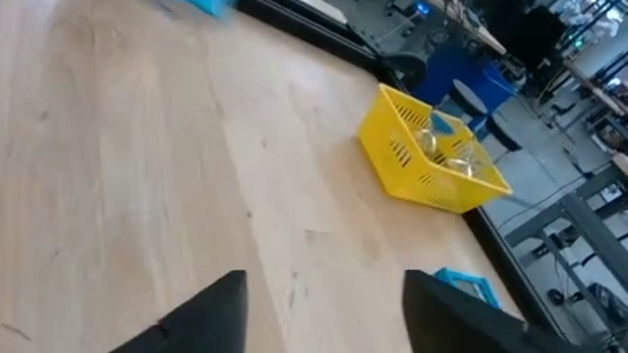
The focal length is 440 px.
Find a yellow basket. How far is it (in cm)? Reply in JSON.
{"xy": [419, 181], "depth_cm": 40.1}
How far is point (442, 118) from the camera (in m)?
0.436
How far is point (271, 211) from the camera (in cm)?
31.0
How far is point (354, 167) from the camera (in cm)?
42.1
